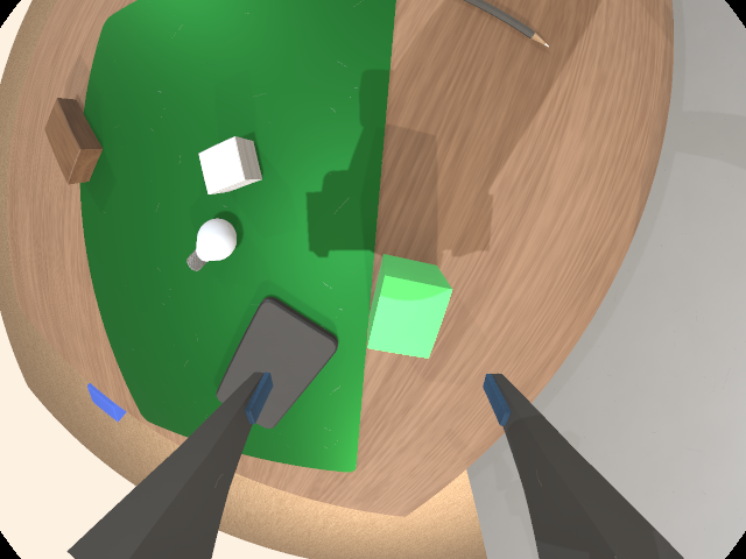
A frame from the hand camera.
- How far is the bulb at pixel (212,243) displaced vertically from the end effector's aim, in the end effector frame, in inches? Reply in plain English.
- 1.5in up relative to the gripper axis.
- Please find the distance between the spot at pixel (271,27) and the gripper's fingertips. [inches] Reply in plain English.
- Roughly 9.6in.
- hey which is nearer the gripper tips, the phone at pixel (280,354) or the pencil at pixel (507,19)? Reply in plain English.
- The phone, it's closer.
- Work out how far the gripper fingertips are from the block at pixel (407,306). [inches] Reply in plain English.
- The block at pixel (407,306) is 2.7in away.
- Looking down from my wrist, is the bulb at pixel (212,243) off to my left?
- yes
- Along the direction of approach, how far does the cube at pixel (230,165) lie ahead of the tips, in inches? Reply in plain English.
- 3.2in in the pointing direction.
